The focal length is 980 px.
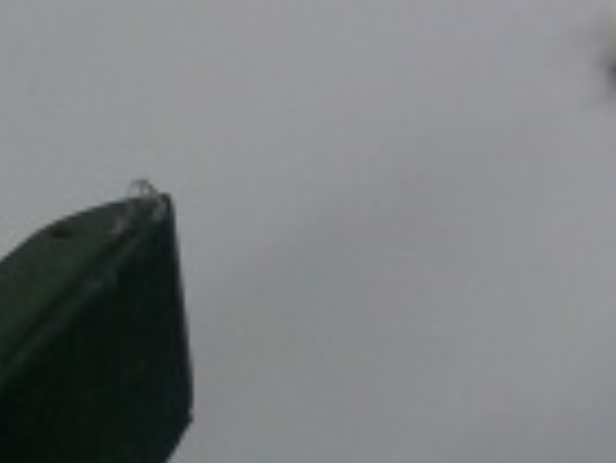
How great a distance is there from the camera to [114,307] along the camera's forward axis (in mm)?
86

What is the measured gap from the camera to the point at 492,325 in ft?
0.596

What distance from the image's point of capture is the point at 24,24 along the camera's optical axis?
0.880 ft

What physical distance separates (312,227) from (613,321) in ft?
0.215

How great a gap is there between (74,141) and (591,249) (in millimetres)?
122

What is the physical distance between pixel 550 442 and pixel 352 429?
35 millimetres

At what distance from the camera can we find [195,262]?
0.209 m

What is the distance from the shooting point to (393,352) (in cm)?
18.4

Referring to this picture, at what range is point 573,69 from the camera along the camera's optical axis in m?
0.214

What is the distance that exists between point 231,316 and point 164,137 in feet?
0.177

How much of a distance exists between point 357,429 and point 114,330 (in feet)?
0.323

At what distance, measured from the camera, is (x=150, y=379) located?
9.2 cm

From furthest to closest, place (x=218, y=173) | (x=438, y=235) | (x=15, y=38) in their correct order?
(x=15, y=38) → (x=218, y=173) → (x=438, y=235)

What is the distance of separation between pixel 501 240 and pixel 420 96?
4.5 cm

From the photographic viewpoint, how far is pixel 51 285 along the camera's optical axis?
8.2cm

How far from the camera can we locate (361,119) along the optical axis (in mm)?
221

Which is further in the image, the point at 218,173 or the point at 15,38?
the point at 15,38

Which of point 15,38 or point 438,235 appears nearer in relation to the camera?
point 438,235

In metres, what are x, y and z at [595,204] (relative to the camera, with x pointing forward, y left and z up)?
(0.191, -0.058, 0.005)

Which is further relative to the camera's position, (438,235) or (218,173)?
(218,173)

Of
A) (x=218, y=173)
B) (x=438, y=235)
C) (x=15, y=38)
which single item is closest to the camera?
(x=438, y=235)

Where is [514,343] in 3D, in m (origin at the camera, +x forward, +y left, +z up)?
(0.178, -0.038, -0.021)

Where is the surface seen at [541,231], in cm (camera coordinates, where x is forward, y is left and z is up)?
(19.1, -4.7, 0.0)
